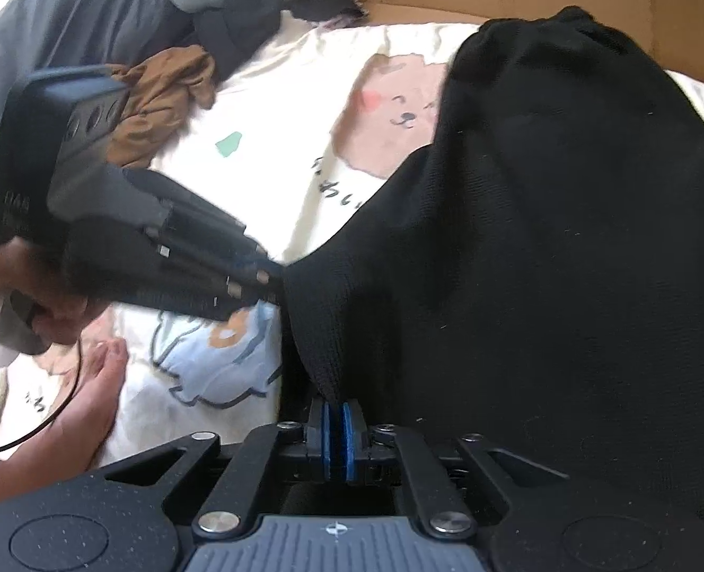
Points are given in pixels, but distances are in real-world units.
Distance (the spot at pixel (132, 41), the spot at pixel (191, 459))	79.8 cm
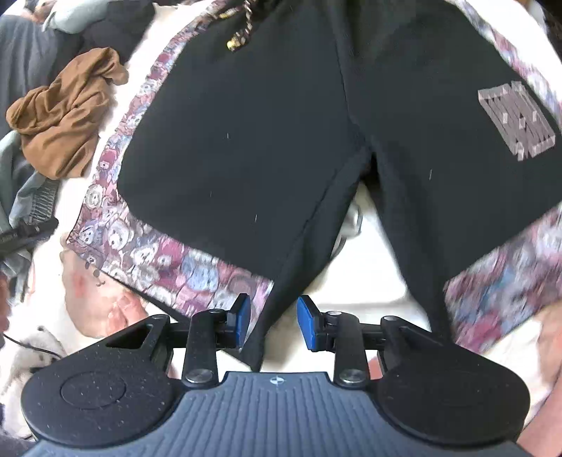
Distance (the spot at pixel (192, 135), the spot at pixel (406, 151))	22.7 cm
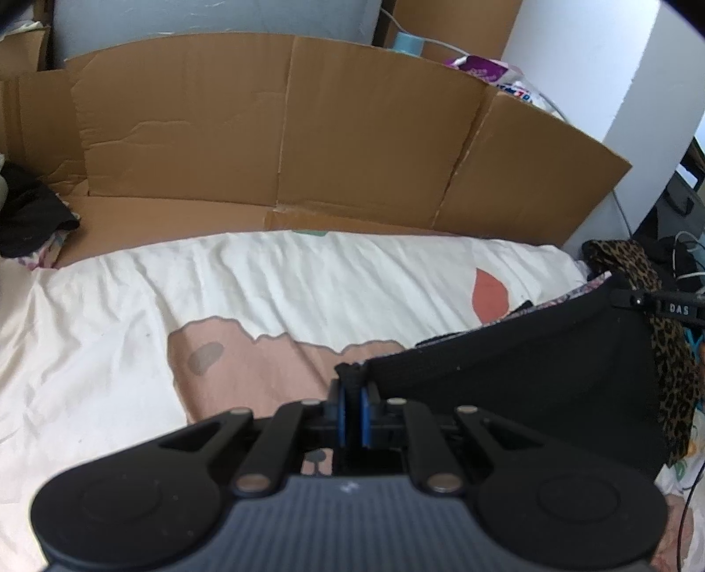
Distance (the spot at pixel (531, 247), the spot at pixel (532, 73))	35.6 cm
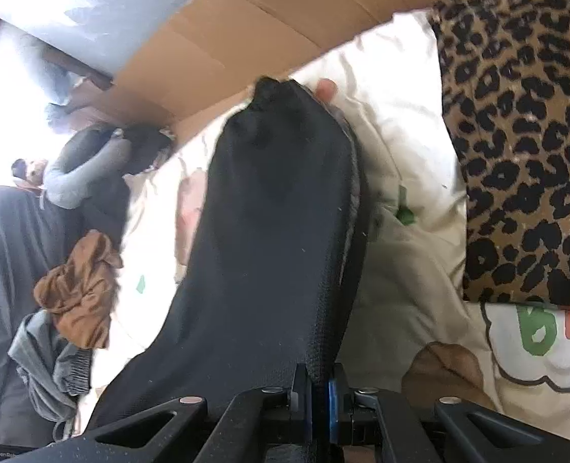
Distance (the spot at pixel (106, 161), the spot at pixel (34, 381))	57.7 cm
